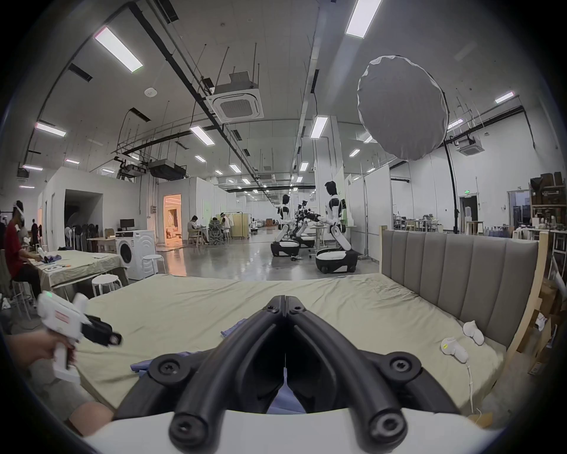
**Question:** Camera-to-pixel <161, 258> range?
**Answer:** 2.14 m.

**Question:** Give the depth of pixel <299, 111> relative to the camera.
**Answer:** 5.77 m.

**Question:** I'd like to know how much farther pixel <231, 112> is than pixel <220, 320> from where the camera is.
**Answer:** 2.35 m.

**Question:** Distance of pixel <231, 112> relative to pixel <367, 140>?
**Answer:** 6.67 m.

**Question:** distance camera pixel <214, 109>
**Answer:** 2.76 m.

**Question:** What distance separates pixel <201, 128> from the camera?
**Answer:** 3.65 m.

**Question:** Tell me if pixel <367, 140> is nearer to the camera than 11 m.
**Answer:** Yes.

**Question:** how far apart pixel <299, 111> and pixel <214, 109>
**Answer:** 4.27 m.

